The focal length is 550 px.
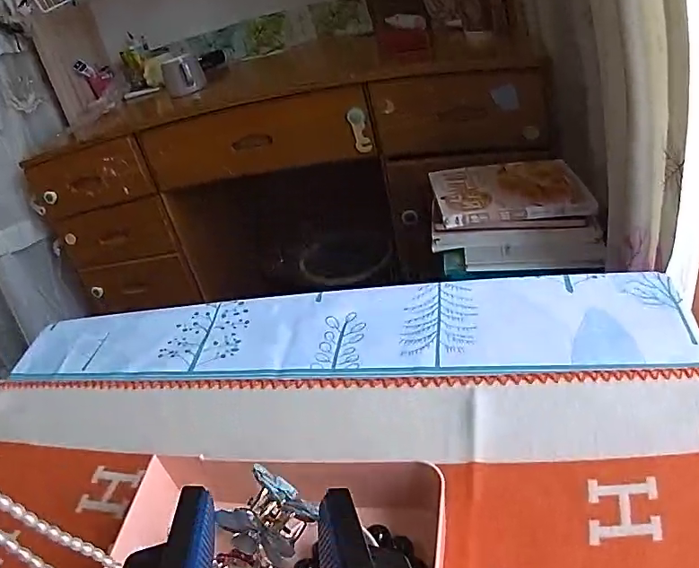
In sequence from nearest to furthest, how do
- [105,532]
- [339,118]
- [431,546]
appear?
1. [431,546]
2. [105,532]
3. [339,118]

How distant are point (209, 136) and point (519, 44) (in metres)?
0.714

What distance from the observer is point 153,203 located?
4.272 ft

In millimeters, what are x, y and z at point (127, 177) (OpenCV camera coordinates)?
(-538, -280, 1272)

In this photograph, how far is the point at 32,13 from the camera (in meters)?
1.275

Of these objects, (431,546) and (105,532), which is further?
(105,532)

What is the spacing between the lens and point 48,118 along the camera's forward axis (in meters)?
1.452

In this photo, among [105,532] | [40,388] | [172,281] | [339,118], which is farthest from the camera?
[172,281]

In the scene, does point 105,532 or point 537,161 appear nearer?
point 105,532

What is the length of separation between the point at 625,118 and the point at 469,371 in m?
0.390

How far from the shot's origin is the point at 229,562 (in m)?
0.300

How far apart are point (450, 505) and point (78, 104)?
1640 mm

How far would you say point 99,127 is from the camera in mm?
1273

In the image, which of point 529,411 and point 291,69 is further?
point 291,69

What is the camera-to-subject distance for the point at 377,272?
4.681ft

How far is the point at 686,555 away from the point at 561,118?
36.87 inches

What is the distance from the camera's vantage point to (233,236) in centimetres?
154.9

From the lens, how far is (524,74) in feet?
3.281

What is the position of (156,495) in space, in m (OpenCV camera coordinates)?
(-0.128, 0.141, 0.331)

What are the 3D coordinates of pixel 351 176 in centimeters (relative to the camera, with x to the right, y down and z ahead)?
(0.9, -26.7, 134.9)

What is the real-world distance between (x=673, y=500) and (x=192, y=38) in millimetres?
1740

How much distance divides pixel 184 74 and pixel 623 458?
4.138ft

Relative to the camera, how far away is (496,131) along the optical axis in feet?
3.512
